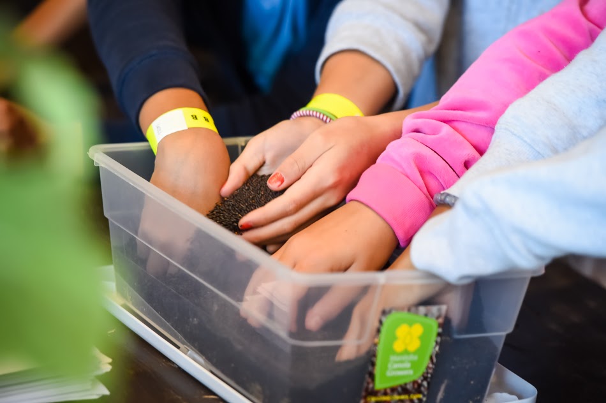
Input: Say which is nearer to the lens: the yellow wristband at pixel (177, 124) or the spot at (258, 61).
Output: The yellow wristband at pixel (177, 124)
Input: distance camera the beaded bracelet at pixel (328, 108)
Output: 728 mm
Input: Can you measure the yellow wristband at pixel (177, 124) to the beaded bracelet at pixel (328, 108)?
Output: 125 mm
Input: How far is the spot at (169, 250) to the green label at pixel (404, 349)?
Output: 175 mm
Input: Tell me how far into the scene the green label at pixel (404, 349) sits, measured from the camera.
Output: 527 mm
